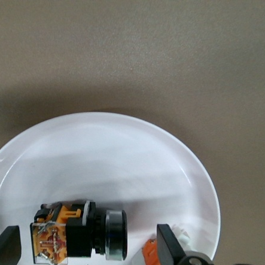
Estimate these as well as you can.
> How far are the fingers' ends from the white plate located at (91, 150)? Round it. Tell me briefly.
About 6 centimetres from the white plate located at (91, 150).
